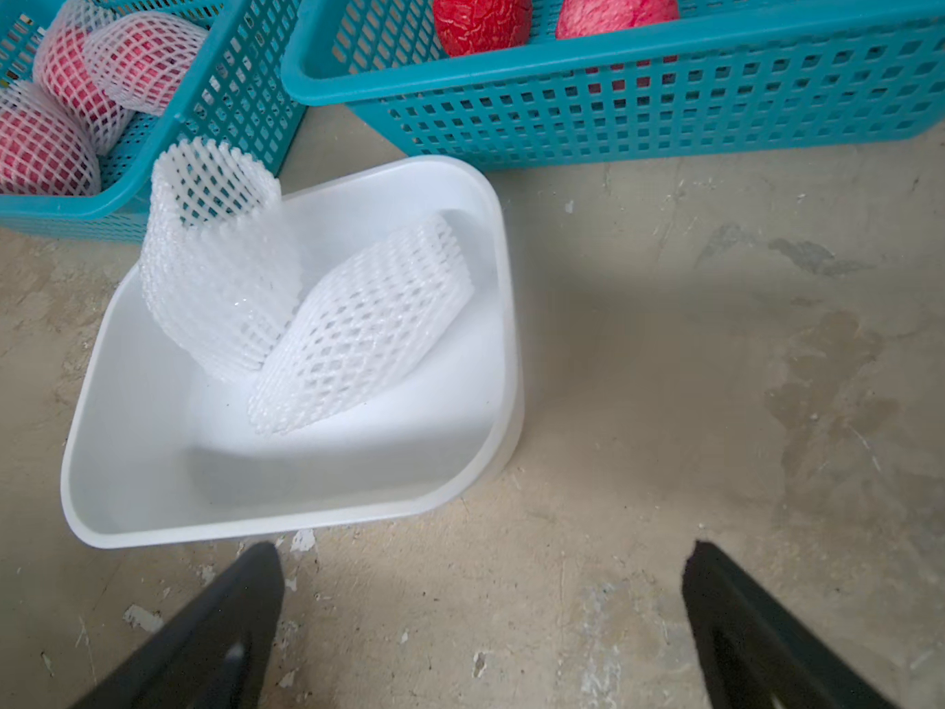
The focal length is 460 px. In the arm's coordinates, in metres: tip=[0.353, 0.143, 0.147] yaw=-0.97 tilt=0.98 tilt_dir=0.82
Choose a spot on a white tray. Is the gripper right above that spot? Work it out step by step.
White tray: at (168, 466)
Where the gripper would land: (572, 568)
Offset right in the image ≈ -0.238 m
Offset up in the image ≈ 0.048 m
Image right, in the arm's axes = (cos(yaw), sin(yaw)) = (cos(-0.97), sin(-0.97)) = (0.565, -0.825)
Image up, in the arm's axes = (-sin(yaw), cos(yaw)) = (0.825, 0.565)
Move = offset right × image right + offset up × image up = -0.238 × (0.565, -0.825) + 0.048 × (0.825, 0.565) = (-0.095, 0.223) m
Target = tip + move = (0.353, 0.143) + (-0.095, 0.223) = (0.258, 0.366) m
Length of the move = √((-0.095)² + 0.223²) = 0.242 m
Lined up (within 0.02 m)? 0.242 ≥ 0.02, so no
